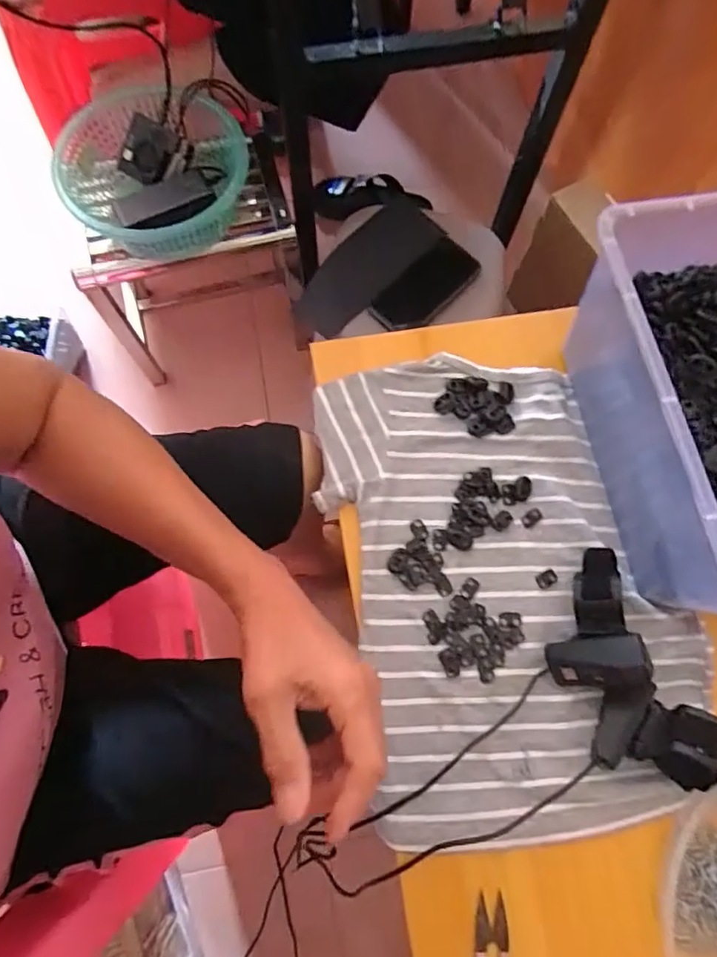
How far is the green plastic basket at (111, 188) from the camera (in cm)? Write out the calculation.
Endpoints: (51, 173), (249, 173)
True span ≈ 27.3 cm
Span in pixels = 249 − 51 = 198 px
Focal length ≈ 550 px
Depth = focal length × true span / span in pixels = 550 × 27.3 / 198 = 75.8 cm
